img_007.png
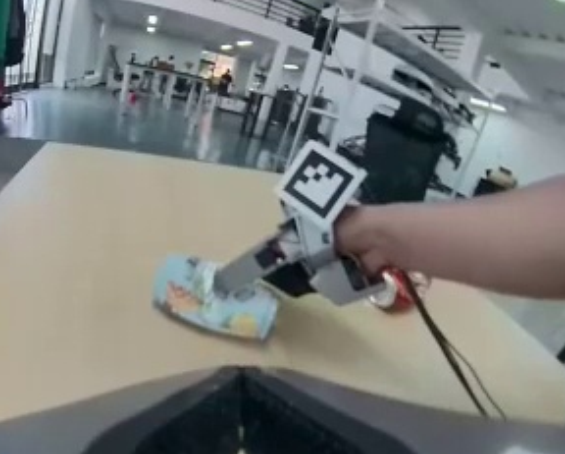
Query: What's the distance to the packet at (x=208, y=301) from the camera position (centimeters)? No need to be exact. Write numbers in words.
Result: Thirty-four centimetres
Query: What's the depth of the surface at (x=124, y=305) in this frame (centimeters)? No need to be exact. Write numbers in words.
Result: Thirty-one centimetres
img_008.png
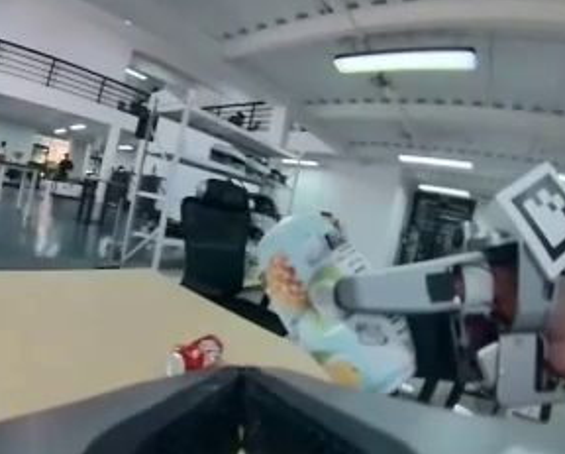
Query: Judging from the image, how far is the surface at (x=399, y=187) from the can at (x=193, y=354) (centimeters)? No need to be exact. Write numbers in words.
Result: Five hundred seventy-one centimetres
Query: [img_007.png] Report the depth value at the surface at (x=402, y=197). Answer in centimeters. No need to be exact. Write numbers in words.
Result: One hundred forty-nine centimetres
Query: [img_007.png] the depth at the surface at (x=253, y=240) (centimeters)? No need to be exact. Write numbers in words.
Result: Fifty-seven centimetres
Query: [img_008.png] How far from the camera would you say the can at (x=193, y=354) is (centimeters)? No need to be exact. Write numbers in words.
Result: Fifty-two centimetres
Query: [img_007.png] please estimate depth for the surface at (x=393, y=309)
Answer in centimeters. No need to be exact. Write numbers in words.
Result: Fifty centimetres
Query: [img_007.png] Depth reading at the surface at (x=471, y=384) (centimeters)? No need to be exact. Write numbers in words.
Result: Thirty-nine centimetres
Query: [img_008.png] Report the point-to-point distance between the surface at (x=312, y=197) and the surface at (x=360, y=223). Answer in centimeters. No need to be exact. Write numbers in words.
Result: One hundred thirteen centimetres
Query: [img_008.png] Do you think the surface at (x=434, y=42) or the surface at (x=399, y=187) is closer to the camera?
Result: The surface at (x=434, y=42)
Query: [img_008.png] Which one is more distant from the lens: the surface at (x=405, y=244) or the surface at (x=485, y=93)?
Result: The surface at (x=405, y=244)
